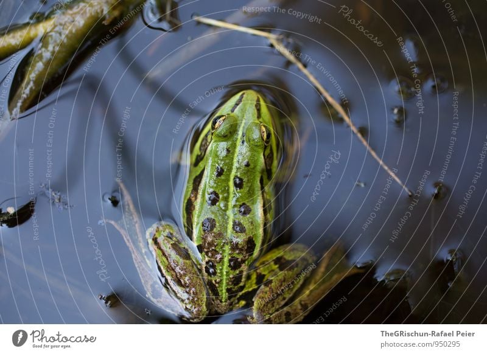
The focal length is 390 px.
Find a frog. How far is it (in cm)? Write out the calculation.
Pixel: (239, 226)
Opposite edges: (223, 104), (254, 321)
Size in the image = √((254 − 223)² + (321 − 104)²) = 219 px
Real size ≈ 6.3 cm
Distance from the camera = focal length × real size ÷ size in the image = 390 × 6.3 ÷ 219 = 11.2 cm
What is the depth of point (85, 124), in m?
0.12
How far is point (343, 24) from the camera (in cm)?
11.8
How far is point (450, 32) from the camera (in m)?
0.12
